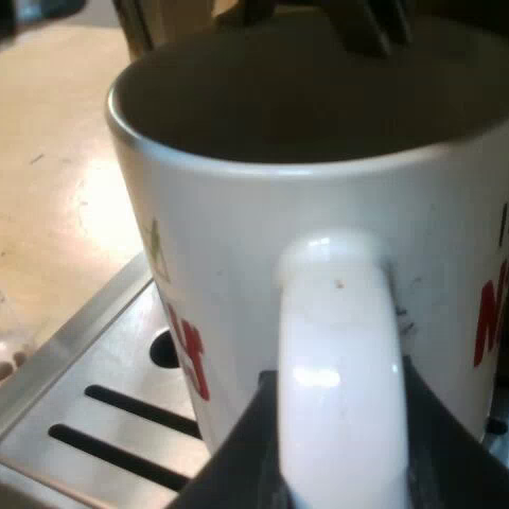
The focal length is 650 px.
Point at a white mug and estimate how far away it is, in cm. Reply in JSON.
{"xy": [326, 193], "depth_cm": 10.4}
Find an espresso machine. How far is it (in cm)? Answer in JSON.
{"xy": [94, 428], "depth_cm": 18.7}
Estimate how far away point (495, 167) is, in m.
0.117
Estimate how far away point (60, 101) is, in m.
0.495
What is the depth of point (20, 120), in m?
0.478
